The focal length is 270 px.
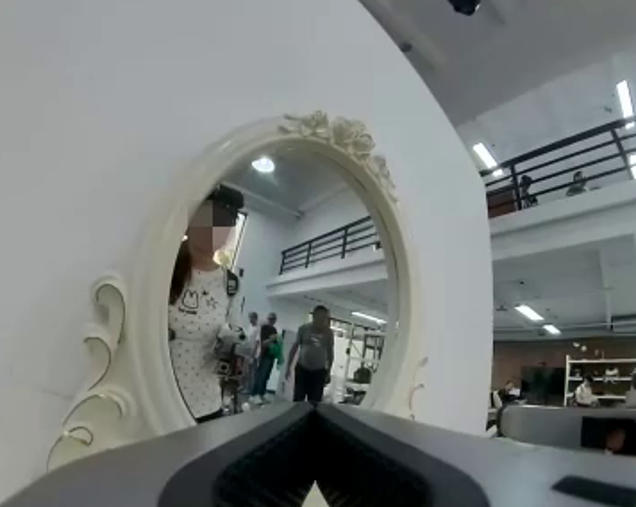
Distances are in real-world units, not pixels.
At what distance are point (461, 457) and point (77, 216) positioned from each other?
0.423 meters

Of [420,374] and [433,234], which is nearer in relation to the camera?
[420,374]

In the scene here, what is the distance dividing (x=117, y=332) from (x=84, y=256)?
0.358 feet

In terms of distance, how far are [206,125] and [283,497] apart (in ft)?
1.536

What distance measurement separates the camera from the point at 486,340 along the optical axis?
2.895 ft

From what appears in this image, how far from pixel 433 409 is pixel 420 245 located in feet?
1.359

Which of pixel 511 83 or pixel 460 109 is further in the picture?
pixel 460 109

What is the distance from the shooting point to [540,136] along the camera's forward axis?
425.7 cm

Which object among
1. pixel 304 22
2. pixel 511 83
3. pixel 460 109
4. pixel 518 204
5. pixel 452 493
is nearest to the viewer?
pixel 452 493

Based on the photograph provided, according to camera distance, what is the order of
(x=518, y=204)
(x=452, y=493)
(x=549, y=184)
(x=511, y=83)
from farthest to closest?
1. (x=511, y=83)
2. (x=549, y=184)
3. (x=518, y=204)
4. (x=452, y=493)

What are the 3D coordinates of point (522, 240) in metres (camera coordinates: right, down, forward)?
(2.394, -0.190, 2.738)

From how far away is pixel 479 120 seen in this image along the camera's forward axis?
4589 mm

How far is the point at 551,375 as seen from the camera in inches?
203.46

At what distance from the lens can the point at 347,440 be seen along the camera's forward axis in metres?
0.078

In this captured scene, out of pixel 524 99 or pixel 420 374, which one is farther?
pixel 524 99

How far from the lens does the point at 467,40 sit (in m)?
3.557

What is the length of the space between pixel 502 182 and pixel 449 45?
256.9 cm

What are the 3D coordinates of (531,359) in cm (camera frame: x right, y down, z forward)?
(560.8, 269.4, 566.4)

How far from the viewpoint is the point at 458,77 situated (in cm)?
412.8

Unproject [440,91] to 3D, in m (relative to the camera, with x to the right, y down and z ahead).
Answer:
(2.268, -3.048, 4.438)

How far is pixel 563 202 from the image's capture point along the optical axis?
7.648ft

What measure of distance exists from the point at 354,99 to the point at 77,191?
2.064ft

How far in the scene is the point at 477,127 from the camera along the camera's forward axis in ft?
15.446
